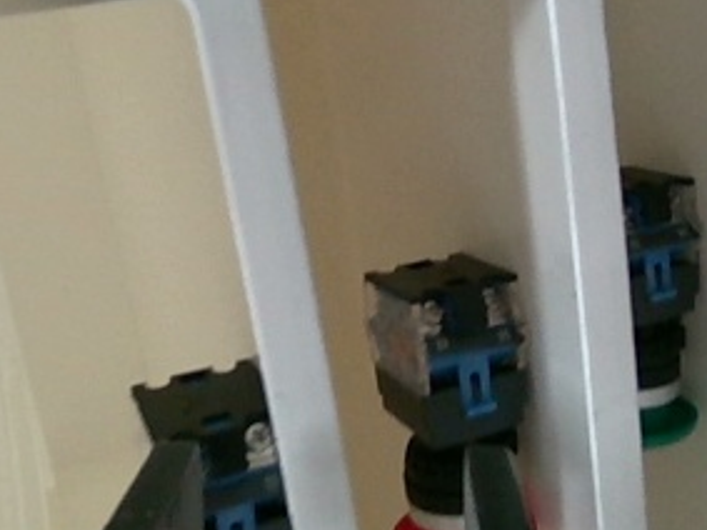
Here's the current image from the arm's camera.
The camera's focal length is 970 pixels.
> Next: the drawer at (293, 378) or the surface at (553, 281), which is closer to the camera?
The drawer at (293, 378)
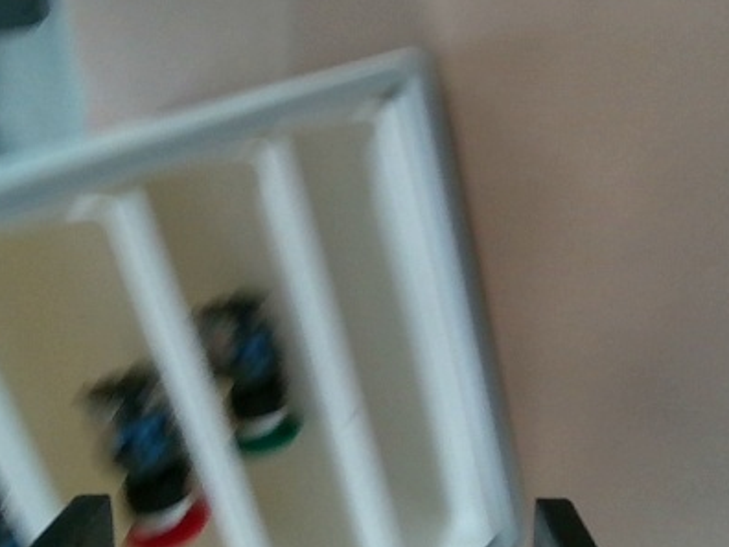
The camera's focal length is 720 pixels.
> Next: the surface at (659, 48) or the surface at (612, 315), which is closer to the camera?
The surface at (659, 48)
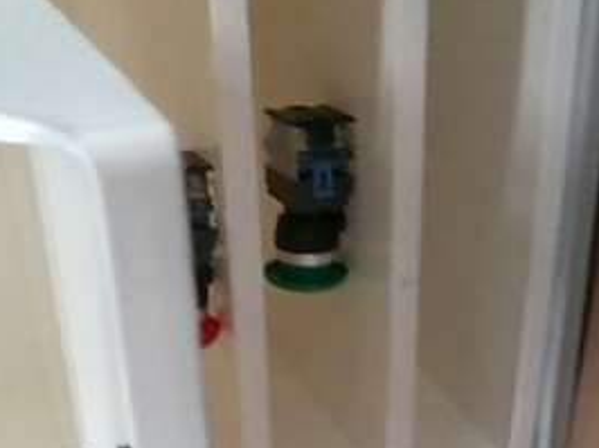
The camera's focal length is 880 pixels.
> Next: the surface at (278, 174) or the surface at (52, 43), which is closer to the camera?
The surface at (52, 43)
